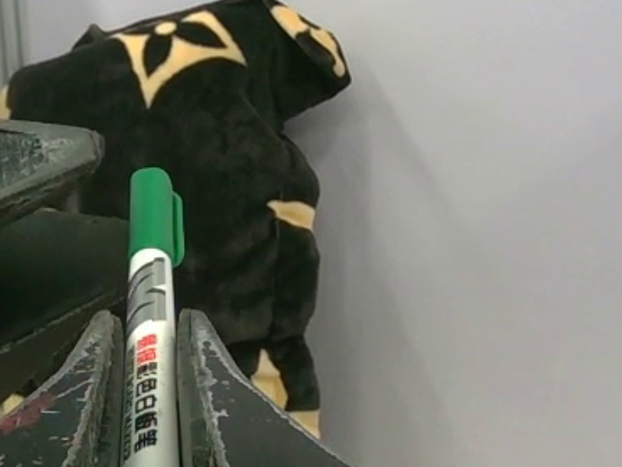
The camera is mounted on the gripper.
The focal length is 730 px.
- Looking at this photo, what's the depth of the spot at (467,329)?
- 77.3 cm
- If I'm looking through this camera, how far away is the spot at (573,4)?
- 67.2 cm
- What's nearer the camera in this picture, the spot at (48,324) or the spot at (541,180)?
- the spot at (48,324)
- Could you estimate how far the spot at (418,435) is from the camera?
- 81.8 cm
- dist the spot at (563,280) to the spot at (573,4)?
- 24.6 cm
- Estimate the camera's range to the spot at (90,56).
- 68.8 cm
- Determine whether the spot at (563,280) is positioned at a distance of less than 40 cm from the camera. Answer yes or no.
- no
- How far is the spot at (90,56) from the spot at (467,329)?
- 46.3 cm
